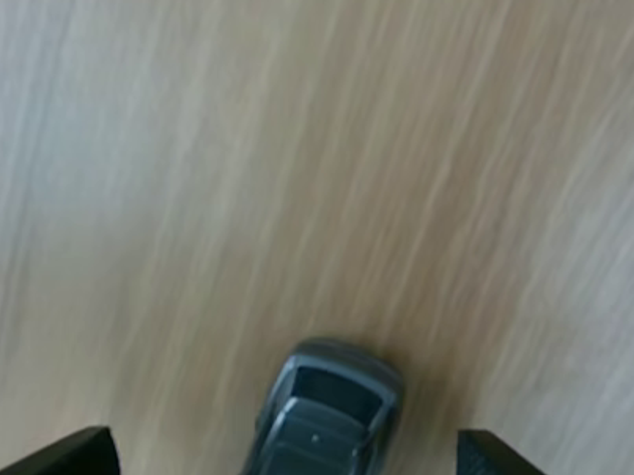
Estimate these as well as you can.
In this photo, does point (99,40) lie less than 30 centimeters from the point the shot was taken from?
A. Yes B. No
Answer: A. Yes
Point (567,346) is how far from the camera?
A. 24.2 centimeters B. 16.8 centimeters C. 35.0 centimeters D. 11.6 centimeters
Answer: D. 11.6 centimeters
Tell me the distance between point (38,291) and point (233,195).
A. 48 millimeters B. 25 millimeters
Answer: A. 48 millimeters
